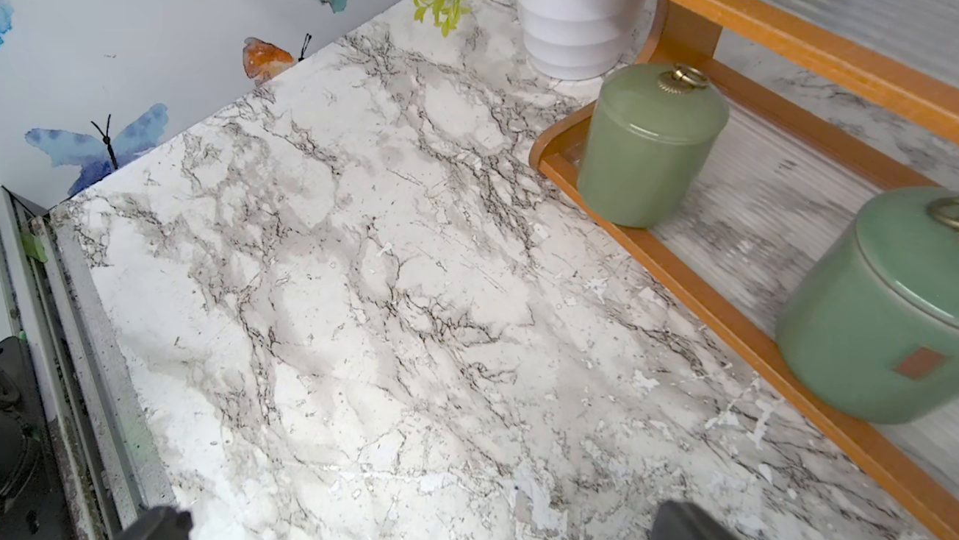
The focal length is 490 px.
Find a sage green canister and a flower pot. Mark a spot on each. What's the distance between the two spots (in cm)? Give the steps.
Sage green canister: at (941, 293), depth ≈ 20.4 cm
Flower pot: at (578, 17), depth ≈ 39.7 cm
Difference across the image ≈ 21.0 cm
Depth difference = 39.7 - 20.4 = 19.3 cm
Distance = √(difference across the image² + depth difference²) = √(21.0² + 19.3²) = 28.5 cm
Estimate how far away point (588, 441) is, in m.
0.295
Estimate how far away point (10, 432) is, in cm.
31.7
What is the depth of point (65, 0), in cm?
47.2
